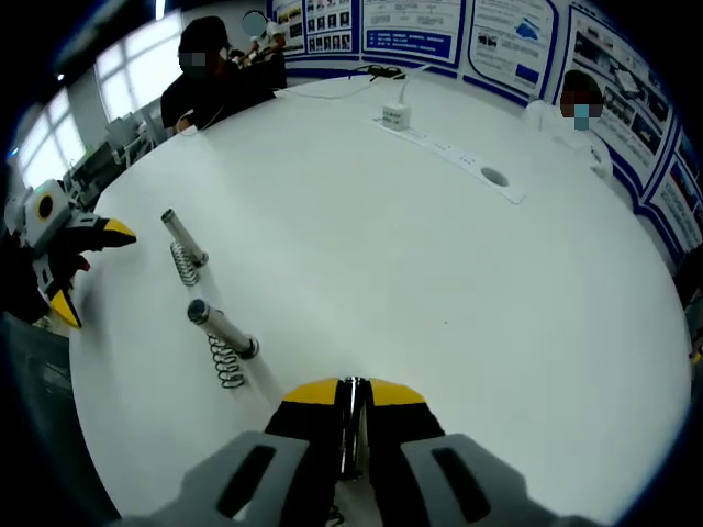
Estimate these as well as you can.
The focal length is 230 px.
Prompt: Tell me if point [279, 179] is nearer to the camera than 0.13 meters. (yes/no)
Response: no

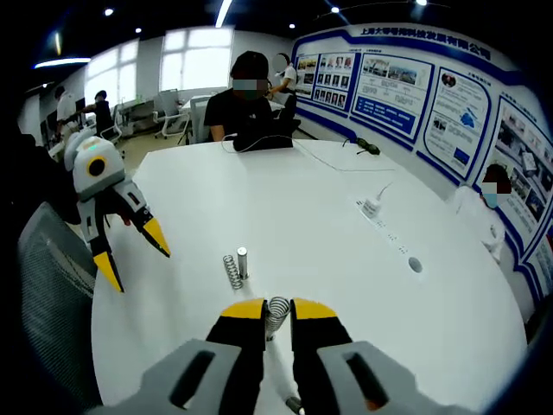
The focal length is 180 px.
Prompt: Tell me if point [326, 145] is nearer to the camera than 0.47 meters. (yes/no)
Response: no

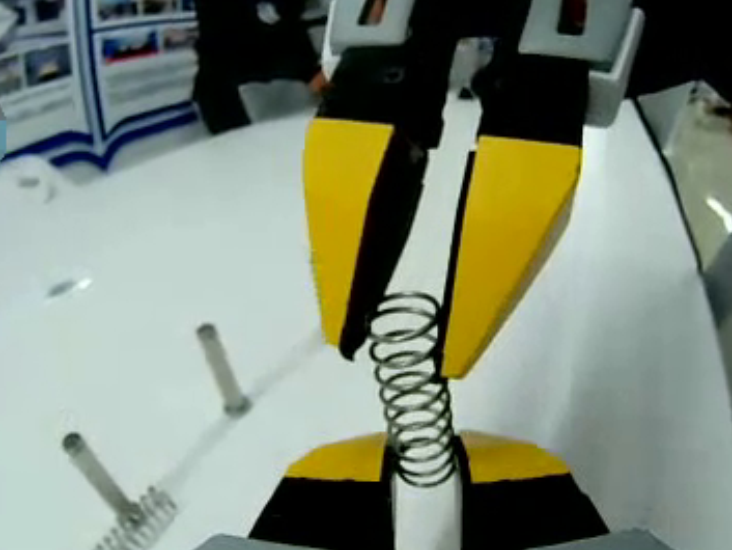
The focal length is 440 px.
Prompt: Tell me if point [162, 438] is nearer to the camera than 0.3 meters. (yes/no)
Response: yes

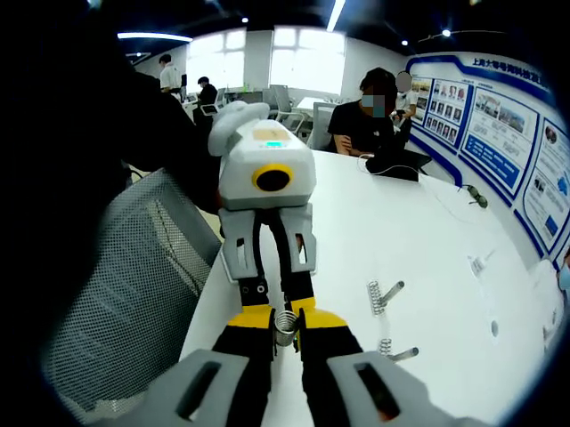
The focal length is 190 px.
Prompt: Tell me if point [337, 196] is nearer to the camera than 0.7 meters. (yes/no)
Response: yes

